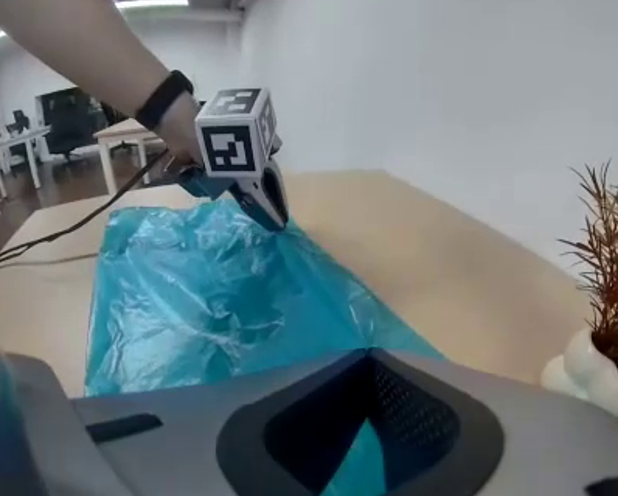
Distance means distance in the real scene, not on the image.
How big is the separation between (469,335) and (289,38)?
1.85m

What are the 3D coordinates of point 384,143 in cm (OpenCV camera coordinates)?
(24.9, -36.0, 72.6)

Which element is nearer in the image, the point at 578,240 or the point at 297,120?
the point at 578,240

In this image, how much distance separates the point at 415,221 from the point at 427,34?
55.7cm

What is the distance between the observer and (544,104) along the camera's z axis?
260mm

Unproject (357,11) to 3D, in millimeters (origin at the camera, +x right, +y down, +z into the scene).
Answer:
(139, -940, 660)

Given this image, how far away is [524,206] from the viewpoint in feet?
1.18

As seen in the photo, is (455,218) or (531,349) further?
(455,218)

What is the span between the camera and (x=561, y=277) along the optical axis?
275 mm

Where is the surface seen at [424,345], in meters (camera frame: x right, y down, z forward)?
(0.114, 0.104, 0.213)

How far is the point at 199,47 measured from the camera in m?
3.28

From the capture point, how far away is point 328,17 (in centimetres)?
84.1

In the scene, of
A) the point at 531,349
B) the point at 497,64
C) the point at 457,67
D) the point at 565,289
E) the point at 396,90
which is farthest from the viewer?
the point at 396,90

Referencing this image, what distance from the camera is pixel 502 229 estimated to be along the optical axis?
41.7cm

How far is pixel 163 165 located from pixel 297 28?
58.93 inches

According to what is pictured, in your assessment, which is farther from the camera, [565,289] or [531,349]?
[565,289]

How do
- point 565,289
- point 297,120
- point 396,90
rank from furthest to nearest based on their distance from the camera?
point 297,120, point 396,90, point 565,289

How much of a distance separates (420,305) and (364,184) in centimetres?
42.6

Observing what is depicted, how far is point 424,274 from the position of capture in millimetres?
305

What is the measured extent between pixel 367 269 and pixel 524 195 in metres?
0.40

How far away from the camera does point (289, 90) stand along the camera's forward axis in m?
1.37

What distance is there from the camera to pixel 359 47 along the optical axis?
2.333ft

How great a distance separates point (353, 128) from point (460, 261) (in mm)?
751
